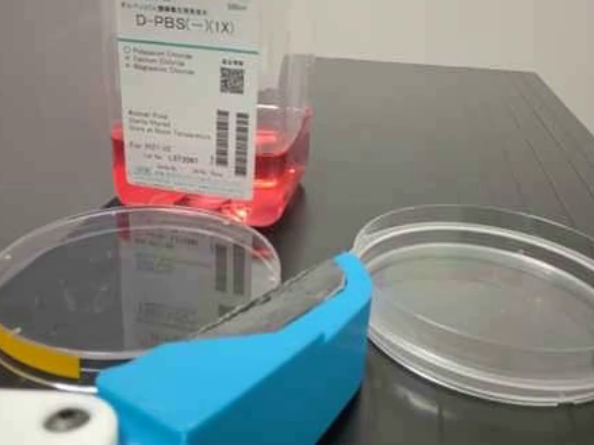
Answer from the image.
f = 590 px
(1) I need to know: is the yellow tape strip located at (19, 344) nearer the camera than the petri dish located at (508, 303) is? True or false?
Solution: true
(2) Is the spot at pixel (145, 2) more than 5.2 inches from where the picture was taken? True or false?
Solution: true
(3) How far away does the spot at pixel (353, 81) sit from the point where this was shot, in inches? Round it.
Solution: Somewhere near 21 inches.
